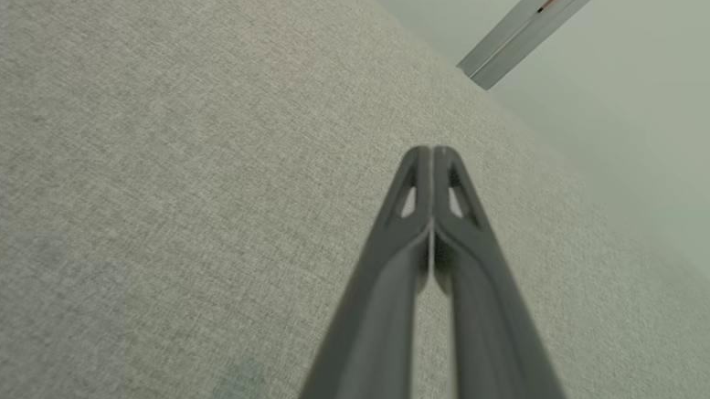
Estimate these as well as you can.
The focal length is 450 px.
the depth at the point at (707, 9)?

The point at (707, 9) sits about 56.3 centimetres away.

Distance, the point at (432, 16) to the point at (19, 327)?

Roughly 67.5 centimetres.

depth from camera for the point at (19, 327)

Roughly 15.1 centimetres.

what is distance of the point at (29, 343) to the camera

Looks like 15.0 centimetres.

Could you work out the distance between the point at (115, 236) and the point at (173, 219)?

Straight line: 2.1 centimetres.

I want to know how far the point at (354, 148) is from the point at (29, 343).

Roughly 16.3 centimetres.

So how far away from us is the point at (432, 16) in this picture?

I'd say 69.1 centimetres.

